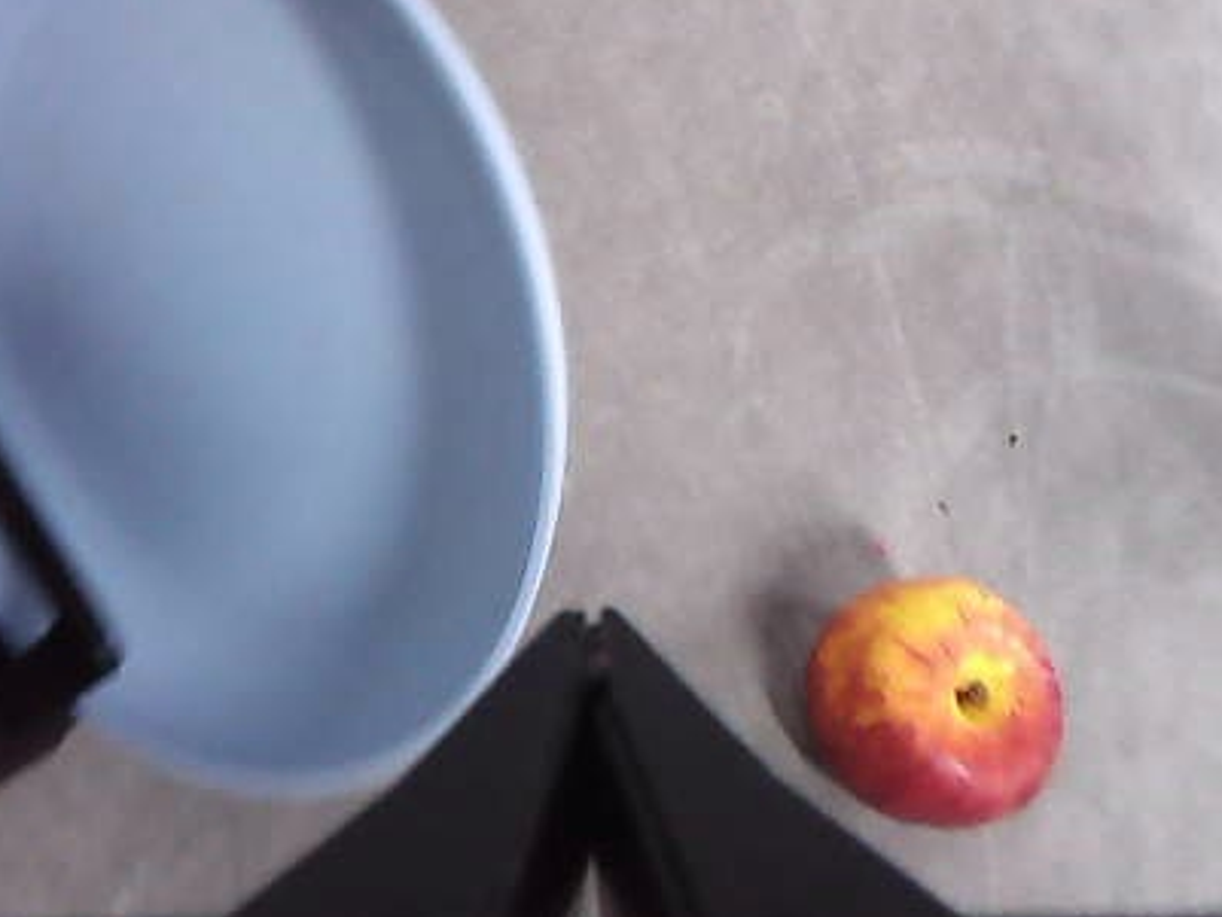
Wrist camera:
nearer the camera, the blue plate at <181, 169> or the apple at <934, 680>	blue plate
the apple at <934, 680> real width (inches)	2.9
